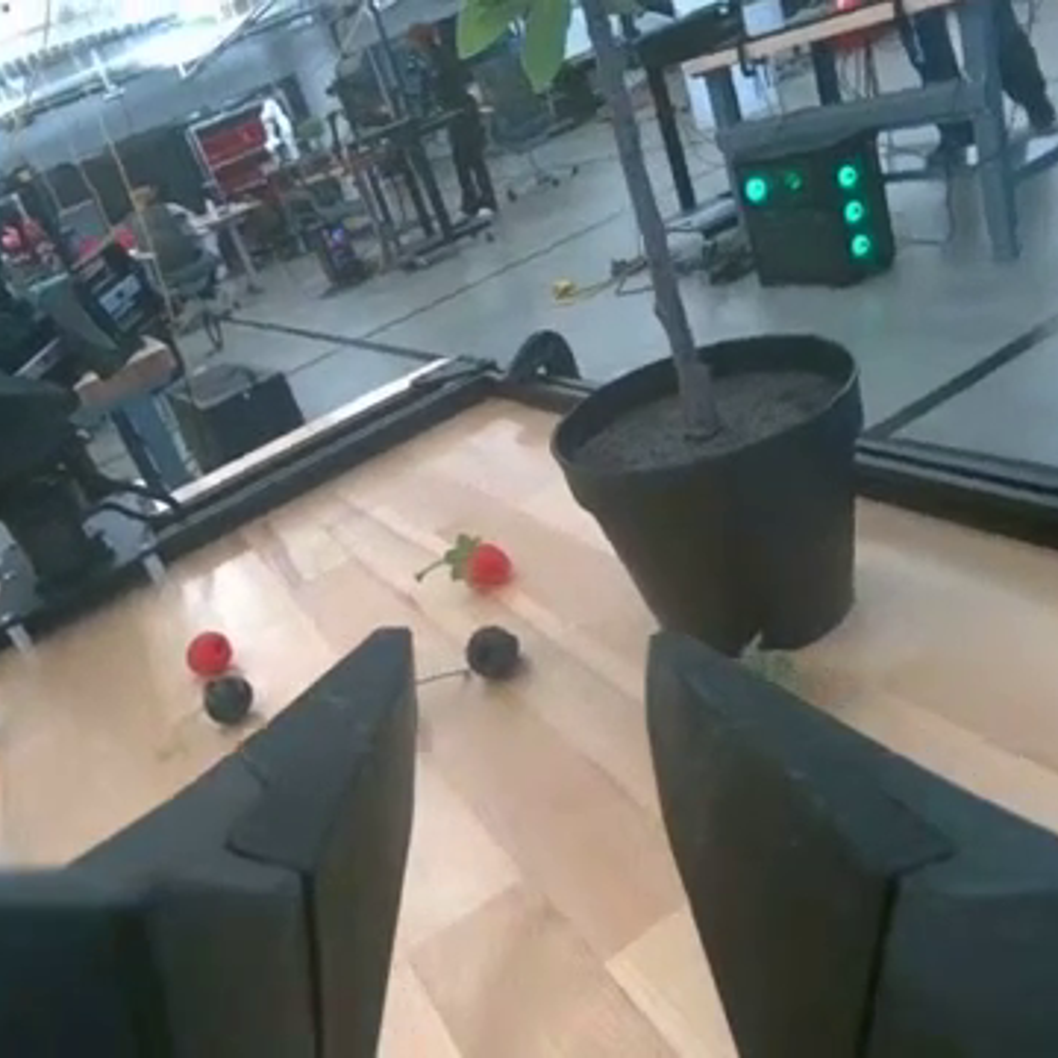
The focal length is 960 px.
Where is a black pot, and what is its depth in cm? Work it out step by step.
Pixel: (727, 524)
Opposite edges: (586, 511), (852, 485)
Span in pixels = √((852 - 586)² + (511 - 485)²) = 267 px
Physical span ≈ 9.9 cm
Depth = focal length × physical span / span in pixels = 960 × 9.9 / 267 = 35.6 cm
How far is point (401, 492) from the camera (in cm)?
70.2
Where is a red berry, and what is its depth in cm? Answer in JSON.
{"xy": [210, 650], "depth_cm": 54.8}
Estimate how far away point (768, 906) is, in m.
0.073
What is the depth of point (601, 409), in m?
0.422
